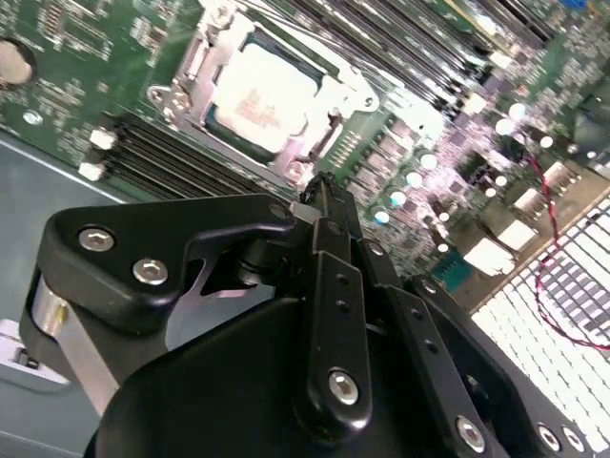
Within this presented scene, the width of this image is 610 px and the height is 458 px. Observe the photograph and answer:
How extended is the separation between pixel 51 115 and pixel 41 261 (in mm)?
170

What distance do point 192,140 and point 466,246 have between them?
166mm

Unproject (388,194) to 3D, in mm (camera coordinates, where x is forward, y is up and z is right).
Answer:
(220, 18, 49)

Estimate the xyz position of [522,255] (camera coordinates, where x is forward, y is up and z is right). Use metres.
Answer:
(0.209, -0.016, 0.122)

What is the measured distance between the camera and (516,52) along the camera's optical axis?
18.3cm

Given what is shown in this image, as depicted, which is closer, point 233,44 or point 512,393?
point 512,393

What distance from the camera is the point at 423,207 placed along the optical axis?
0.749 feet

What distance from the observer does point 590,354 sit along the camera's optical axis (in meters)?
0.157

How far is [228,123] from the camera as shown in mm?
195

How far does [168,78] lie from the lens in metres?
0.191

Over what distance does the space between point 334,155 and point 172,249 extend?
0.146 metres

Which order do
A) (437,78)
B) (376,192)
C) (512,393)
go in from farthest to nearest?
1. (376,192)
2. (437,78)
3. (512,393)

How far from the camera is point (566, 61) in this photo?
0.186 m

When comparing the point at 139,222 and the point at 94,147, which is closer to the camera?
the point at 139,222

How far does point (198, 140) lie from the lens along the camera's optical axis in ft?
0.673

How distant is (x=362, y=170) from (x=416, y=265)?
3.22 inches

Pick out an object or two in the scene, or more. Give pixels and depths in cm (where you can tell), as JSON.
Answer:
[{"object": "cpu", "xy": [262, 100], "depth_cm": 18.9}, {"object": "red wire", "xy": [550, 202]}]

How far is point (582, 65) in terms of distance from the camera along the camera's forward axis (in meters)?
0.187
